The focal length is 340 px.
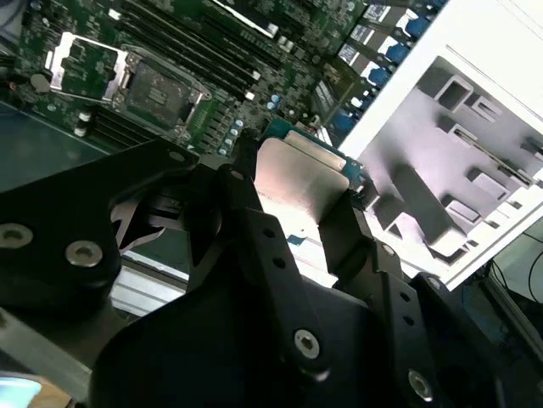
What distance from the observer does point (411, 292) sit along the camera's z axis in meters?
0.095

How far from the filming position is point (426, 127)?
40.6 cm

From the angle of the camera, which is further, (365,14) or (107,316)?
(365,14)

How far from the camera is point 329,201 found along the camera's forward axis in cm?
15.1

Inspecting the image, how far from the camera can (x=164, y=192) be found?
0.101m

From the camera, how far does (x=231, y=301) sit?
74mm

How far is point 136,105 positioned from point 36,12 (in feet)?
0.402

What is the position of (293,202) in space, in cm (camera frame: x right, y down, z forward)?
(1.0, 0.0, 15.0)

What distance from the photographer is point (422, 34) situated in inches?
8.11

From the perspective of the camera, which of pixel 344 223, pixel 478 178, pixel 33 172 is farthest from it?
pixel 478 178

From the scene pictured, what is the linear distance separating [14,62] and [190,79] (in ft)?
0.633

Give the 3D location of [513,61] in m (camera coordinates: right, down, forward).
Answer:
(0.271, -0.156, 0.370)

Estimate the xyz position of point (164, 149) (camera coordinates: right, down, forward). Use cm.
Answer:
(-3.3, -1.7, 10.5)

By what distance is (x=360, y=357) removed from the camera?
2.87 inches

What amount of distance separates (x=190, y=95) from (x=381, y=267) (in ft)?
1.059

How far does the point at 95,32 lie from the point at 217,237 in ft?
1.129

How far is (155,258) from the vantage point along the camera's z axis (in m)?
0.307

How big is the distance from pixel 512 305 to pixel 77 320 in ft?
4.945

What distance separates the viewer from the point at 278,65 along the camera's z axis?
349 mm

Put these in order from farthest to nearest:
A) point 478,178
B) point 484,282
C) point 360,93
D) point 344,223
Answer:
point 484,282
point 478,178
point 360,93
point 344,223

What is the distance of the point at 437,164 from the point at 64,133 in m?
0.456

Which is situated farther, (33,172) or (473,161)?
(473,161)

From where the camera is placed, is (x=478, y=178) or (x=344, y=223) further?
(x=478, y=178)
